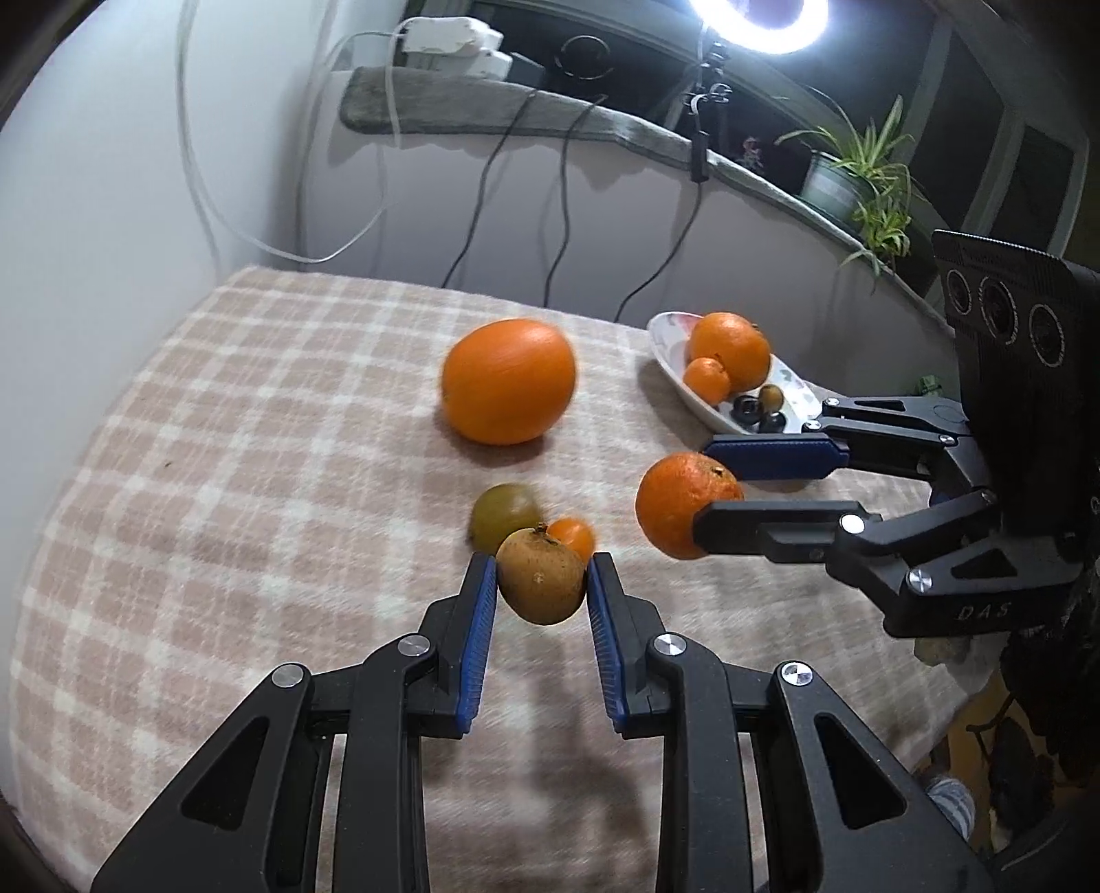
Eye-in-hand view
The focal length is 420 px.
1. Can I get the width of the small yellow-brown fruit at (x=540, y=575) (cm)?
About 2.9 cm
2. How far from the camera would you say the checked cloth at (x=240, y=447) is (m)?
About 0.173 m
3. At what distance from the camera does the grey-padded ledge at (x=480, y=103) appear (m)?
About 0.330 m
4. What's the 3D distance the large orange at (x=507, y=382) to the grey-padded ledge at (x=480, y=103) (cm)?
About 37.3 cm
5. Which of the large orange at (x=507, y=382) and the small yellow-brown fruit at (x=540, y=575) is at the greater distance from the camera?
The large orange
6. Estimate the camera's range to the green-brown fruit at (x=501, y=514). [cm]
About 17.0 cm
